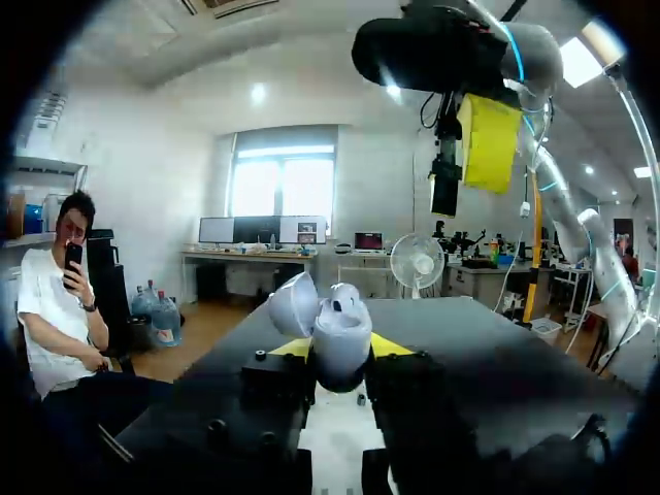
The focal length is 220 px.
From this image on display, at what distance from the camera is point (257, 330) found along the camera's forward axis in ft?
1.376

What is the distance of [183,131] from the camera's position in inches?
75.50

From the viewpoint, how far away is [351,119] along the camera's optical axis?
255.3 centimetres

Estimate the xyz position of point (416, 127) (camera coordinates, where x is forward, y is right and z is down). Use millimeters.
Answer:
(2649, 1111, -1819)

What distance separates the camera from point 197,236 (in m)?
2.530

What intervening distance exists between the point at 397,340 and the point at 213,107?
9.794ft

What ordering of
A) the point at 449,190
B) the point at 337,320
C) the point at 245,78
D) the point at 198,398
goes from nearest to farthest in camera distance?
the point at 337,320 → the point at 449,190 → the point at 198,398 → the point at 245,78

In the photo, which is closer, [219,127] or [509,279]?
[509,279]

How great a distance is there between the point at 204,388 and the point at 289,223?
7.869 ft

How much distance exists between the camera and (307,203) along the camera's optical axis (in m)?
2.890

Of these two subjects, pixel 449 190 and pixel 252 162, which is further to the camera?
pixel 252 162

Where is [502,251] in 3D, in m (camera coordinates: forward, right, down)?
(2.145, 2.021, -0.014)

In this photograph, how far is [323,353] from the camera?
9.9 cm

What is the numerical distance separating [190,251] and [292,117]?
2.170 metres

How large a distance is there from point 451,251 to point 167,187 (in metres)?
3.095

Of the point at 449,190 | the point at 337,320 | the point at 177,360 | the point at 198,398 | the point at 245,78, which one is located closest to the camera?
the point at 337,320

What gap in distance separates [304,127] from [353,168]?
964 millimetres

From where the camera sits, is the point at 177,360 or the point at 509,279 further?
the point at 509,279

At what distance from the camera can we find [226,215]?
282.7cm

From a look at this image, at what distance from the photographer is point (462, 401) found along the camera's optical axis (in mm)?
197

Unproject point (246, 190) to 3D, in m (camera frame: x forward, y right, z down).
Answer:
(2.907, -1.367, -0.913)

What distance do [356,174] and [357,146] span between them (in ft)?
1.371

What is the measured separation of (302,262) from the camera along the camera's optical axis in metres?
2.114
